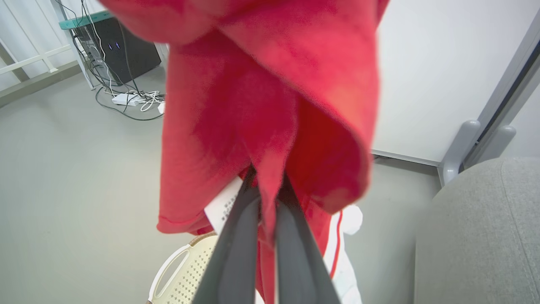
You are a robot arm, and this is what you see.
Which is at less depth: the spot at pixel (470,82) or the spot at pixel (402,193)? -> The spot at pixel (470,82)
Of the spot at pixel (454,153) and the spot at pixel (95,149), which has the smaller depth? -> The spot at pixel (454,153)
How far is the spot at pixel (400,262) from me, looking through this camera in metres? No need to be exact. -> ~0.50 m
